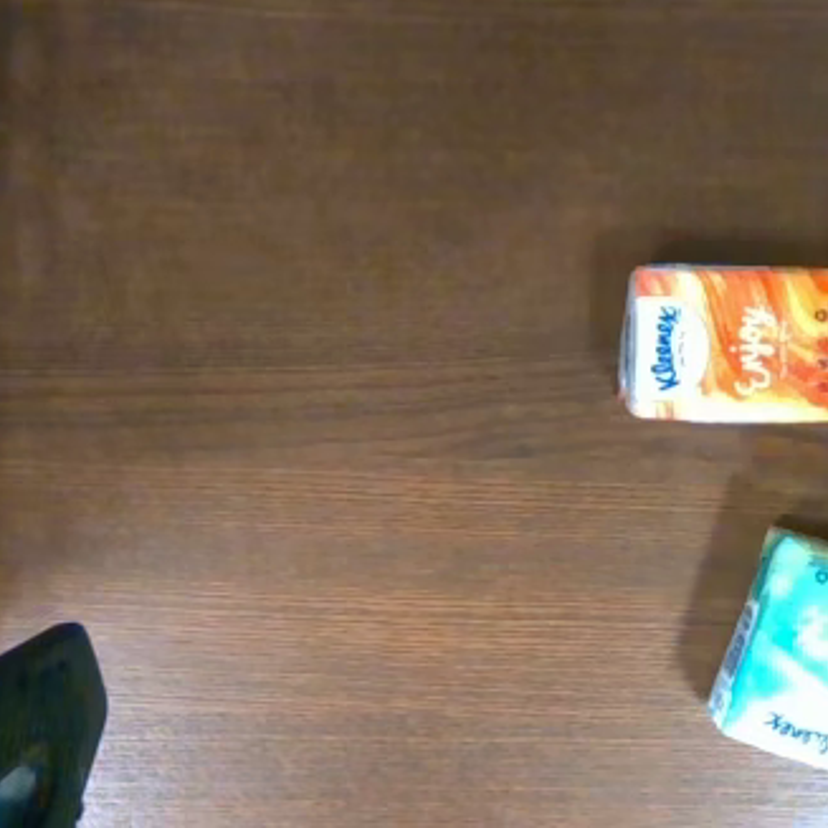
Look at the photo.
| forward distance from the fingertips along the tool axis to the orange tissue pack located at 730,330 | 20 centimeters |
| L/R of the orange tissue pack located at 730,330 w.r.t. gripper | Right |
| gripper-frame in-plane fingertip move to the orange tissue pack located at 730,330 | Right by 8 centimeters; down by 4 centimeters |
